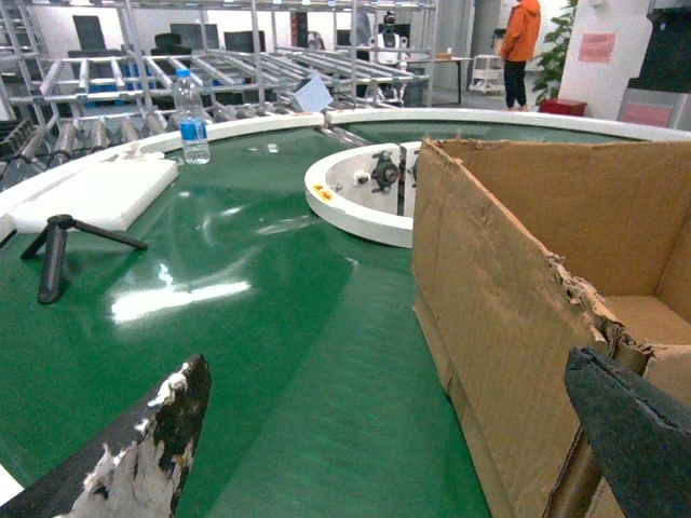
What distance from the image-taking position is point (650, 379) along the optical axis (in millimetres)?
145

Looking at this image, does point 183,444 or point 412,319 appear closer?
point 183,444

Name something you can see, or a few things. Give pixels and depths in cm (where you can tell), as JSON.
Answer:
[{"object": "small black tripod", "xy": [58, 243], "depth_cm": 59.4}, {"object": "water bottle", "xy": [192, 118]}, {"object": "dark green conveyor", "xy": [271, 323], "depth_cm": 50.2}]

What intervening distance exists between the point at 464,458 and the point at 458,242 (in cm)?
17.1

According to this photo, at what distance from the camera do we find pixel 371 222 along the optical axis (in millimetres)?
671

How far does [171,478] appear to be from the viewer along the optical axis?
0.264ft

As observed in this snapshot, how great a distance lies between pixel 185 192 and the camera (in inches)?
35.42

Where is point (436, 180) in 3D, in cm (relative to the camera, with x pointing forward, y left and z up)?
(37.5, -7.1, 7.7)

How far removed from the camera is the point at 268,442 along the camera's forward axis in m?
0.357

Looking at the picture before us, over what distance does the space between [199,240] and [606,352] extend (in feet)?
2.119

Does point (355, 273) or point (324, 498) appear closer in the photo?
point (324, 498)

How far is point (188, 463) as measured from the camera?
0.089 meters

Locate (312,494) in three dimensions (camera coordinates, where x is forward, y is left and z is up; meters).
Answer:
(0.317, 0.031, -0.166)

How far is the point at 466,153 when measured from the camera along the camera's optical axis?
43.5cm

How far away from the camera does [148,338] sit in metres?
0.479

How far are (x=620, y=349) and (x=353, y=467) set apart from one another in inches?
9.55

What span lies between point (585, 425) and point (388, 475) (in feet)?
0.874
